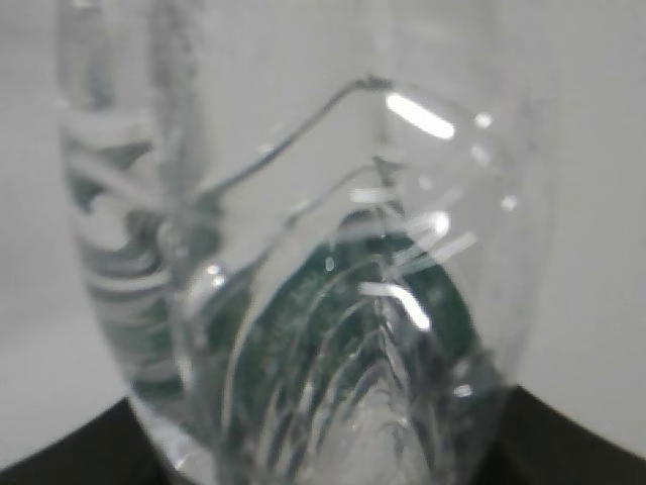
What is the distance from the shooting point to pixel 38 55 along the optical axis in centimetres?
21.2

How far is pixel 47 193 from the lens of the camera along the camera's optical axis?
0.224m

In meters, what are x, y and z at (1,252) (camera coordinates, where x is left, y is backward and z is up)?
(0.135, -0.208, -0.012)

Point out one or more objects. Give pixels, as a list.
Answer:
- green label [348,334]
- bottle [304,254]

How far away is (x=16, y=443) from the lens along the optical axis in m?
0.223

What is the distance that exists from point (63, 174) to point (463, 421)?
0.213 meters

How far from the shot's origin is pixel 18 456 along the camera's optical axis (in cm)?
22.5

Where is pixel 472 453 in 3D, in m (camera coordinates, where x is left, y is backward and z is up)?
(-0.022, -0.074, -0.034)

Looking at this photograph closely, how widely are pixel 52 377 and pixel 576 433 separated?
23.8cm

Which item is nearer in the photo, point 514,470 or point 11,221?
point 514,470

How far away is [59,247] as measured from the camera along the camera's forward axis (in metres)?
0.232

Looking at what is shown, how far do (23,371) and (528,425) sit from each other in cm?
22.6

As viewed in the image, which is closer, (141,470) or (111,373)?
(141,470)

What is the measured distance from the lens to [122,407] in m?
0.078

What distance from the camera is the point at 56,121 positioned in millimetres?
223

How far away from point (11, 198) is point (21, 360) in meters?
0.072

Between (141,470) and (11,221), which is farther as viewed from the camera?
(11,221)

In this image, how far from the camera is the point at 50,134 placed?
0.222 metres
